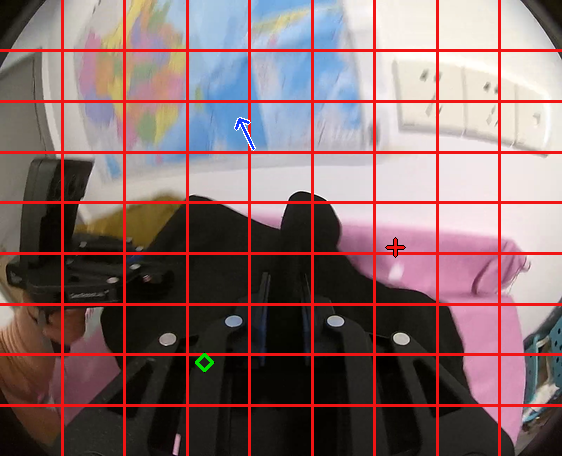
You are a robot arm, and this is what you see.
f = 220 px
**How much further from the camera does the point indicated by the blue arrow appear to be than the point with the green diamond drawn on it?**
243 mm

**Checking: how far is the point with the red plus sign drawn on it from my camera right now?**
289 mm

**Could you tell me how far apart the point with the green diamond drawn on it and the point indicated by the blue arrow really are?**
320 mm

